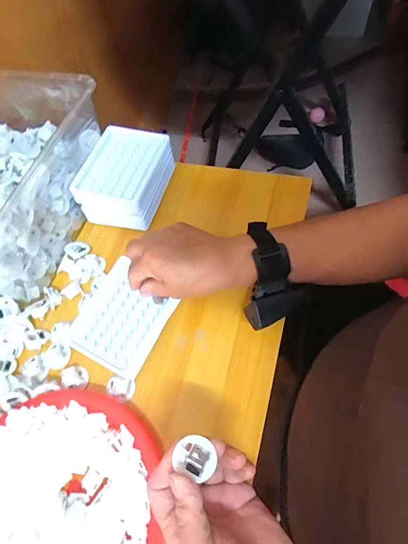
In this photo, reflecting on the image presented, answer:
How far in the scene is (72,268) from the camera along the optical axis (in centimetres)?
46.8

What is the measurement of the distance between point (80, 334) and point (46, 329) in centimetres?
6.5

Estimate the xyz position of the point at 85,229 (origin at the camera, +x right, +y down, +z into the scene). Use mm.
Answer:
(-179, -65, 526)

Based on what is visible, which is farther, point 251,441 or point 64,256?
point 64,256

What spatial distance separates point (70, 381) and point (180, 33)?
3.760ft

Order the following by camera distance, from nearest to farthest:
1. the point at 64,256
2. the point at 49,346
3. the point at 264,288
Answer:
the point at 264,288, the point at 49,346, the point at 64,256

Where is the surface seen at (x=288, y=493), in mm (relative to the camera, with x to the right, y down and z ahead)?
(79, 207, 325)

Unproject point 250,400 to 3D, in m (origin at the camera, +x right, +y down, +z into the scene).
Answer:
(0.051, 0.140, 0.380)

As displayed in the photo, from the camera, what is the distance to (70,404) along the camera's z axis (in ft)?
1.26

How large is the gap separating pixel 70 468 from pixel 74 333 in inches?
5.65

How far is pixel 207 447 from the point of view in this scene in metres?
0.27

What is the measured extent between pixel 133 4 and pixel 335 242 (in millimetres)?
1029

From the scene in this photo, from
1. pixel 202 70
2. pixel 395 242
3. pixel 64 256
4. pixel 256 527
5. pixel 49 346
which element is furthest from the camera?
pixel 202 70

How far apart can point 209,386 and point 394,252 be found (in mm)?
235

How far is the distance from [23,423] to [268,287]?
301 mm

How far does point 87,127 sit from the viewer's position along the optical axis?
0.51 meters

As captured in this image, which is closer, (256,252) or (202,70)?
(256,252)

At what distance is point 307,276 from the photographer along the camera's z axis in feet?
1.22

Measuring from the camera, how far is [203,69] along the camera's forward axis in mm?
1273

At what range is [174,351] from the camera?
1.351 feet

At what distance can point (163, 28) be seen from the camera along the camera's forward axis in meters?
1.09

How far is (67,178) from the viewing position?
18.07 inches

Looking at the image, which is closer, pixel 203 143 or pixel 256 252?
pixel 256 252
